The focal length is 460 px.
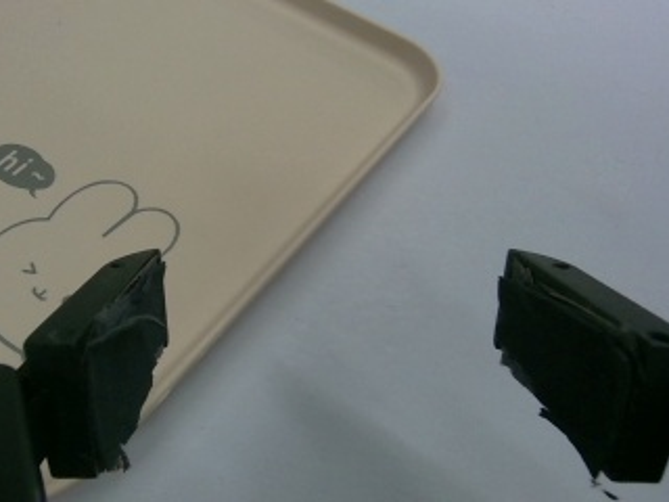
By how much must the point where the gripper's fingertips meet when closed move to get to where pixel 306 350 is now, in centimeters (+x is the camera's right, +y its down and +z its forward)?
(-0.8, 2.9, 4.9)

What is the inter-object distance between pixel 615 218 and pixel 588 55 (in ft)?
0.427

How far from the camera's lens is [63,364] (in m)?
0.062

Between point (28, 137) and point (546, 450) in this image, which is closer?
point (546, 450)

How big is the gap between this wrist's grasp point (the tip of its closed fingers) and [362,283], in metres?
0.069

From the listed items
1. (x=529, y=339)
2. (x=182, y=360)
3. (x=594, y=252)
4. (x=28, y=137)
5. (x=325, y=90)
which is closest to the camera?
(x=529, y=339)

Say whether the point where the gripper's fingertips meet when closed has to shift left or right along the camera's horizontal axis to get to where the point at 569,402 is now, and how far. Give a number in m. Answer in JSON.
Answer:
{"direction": "right", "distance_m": 0.041}

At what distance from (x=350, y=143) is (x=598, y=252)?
0.119 meters

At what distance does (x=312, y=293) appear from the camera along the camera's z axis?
17.4 cm

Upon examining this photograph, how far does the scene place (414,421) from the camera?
0.514 feet

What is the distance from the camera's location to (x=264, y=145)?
205 millimetres

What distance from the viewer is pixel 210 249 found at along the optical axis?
0.173 metres

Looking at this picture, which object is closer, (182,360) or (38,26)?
(182,360)

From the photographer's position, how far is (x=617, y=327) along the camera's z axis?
0.072 meters

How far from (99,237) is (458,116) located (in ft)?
0.599

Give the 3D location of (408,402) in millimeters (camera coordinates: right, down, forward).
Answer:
(25, 52, 160)

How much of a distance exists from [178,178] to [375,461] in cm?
13.2

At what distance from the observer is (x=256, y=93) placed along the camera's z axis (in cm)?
22.2

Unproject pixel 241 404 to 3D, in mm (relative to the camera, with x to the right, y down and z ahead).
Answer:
(-31, 51, 148)

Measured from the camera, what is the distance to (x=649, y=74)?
0.292 m

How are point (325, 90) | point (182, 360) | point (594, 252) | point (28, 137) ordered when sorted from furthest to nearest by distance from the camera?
point (325, 90), point (594, 252), point (28, 137), point (182, 360)

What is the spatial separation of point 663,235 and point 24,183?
0.919 ft

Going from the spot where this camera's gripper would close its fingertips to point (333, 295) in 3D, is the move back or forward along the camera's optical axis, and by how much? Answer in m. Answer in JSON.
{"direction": "forward", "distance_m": 0.062}

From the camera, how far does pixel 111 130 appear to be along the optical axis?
0.638 feet

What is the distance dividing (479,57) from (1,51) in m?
0.258

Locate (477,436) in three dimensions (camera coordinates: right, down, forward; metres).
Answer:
(0.048, 0.063, 0.158)

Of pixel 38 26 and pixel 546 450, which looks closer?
pixel 546 450
